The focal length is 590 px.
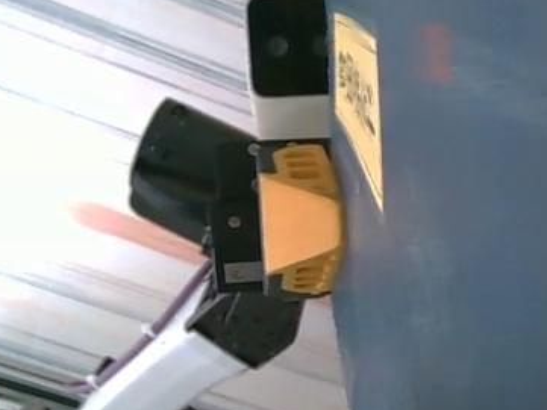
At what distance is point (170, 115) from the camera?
1.077ft

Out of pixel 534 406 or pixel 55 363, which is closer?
pixel 534 406

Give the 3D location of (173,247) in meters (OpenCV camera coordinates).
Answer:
(-0.129, 0.057, 0.802)

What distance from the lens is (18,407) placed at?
2.740 feet

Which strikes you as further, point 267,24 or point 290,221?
point 267,24

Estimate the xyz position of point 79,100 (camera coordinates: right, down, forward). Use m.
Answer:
(-0.234, -0.126, 0.774)

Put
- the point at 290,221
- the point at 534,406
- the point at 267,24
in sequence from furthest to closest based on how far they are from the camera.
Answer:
the point at 267,24 > the point at 290,221 > the point at 534,406

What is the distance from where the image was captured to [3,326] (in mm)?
852

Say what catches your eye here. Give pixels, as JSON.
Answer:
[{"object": "cover", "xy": [544, 277]}]

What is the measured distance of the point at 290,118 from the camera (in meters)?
0.238

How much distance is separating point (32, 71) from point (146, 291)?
1.001 ft

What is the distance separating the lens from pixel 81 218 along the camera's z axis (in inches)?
31.80

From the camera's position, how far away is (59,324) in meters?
0.844

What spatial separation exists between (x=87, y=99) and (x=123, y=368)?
0.420m

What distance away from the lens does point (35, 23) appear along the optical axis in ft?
2.489

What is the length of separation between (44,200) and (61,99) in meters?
0.132

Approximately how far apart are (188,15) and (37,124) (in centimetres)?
23.4

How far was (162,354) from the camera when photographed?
0.409 m
